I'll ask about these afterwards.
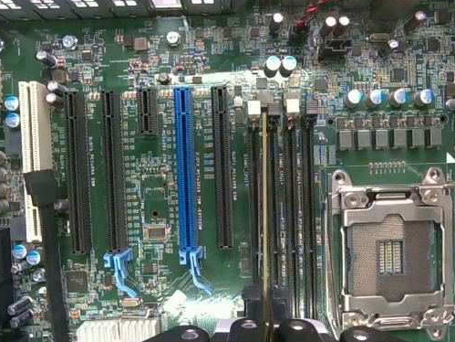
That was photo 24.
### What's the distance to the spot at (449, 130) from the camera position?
20.4 centimetres

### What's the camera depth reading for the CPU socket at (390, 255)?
20.3 centimetres

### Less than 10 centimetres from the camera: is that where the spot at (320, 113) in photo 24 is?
no

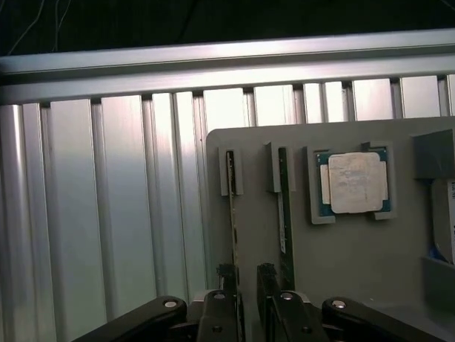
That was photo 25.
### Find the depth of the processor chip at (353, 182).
21.0 centimetres

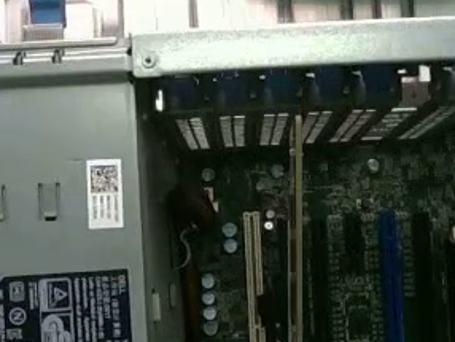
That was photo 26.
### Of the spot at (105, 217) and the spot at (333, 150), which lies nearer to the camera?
the spot at (105, 217)

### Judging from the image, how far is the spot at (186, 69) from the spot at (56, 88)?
4.9 centimetres

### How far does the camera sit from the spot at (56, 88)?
24.0 centimetres

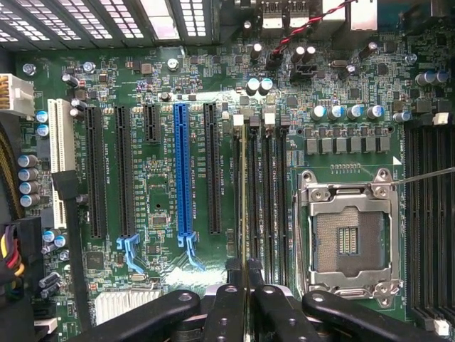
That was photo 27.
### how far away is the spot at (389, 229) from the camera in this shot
20.2 centimetres

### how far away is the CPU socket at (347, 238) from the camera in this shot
20.1 centimetres

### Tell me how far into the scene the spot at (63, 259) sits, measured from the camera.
19.8 centimetres

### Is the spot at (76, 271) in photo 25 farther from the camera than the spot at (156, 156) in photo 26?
no

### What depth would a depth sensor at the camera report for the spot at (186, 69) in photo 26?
23.6 centimetres

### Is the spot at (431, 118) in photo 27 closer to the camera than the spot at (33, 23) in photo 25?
yes

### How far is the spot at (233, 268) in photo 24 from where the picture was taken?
20.7 centimetres

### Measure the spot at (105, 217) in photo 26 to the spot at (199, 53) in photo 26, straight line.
7.0 centimetres

